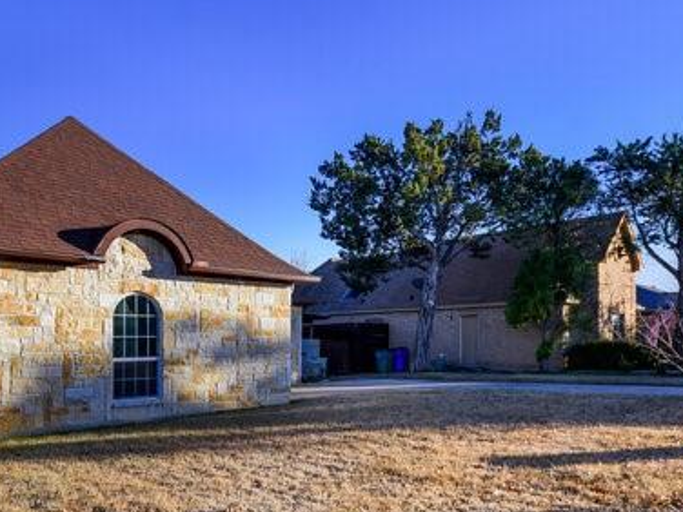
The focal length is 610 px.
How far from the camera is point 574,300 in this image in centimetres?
2622

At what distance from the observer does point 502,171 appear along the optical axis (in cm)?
2483

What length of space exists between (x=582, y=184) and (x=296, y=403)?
1664 centimetres

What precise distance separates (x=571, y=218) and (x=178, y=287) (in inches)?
752

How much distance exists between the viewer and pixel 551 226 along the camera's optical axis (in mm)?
25533

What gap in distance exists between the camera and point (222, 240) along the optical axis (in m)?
13.0

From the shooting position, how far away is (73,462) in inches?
287

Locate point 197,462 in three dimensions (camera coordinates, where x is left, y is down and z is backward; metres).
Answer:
(1.82, 2.60, -7.40)

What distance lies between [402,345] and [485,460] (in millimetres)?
21371

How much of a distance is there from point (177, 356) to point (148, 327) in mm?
816

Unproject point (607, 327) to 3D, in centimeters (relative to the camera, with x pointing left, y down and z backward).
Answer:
(-1095, 307, -2681)

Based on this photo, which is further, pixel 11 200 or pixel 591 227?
pixel 591 227

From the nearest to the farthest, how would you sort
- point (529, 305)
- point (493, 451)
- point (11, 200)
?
point (493, 451)
point (11, 200)
point (529, 305)

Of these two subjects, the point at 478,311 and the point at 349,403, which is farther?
the point at 478,311

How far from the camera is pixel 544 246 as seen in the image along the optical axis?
85.7 feet

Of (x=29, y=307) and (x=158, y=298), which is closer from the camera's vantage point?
(x=29, y=307)

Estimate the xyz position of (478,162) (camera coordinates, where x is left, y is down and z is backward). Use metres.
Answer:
(-5.17, -3.52, -24.86)

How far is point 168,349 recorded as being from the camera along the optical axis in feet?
36.9

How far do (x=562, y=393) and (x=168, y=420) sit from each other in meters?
9.51

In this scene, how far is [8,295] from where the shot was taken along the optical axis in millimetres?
9149

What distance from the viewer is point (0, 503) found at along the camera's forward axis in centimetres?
538

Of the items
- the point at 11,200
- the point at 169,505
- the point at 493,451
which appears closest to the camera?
the point at 169,505

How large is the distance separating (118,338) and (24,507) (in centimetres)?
556
